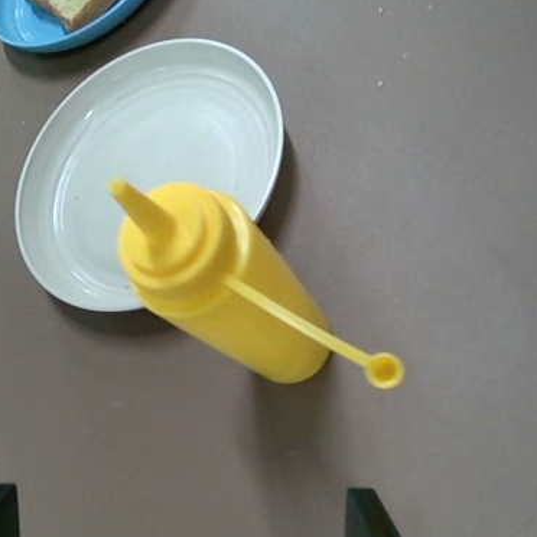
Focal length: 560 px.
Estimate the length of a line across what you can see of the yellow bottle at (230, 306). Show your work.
Actual size ≈ 4.3 cm
Opposite edges: (199, 338), (279, 256)
Size in the image = √((279 − 199)² + (338 − 256)²) = 115 px
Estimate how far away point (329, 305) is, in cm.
30.9
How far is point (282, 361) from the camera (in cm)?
25.6
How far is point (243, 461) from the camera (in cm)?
29.8
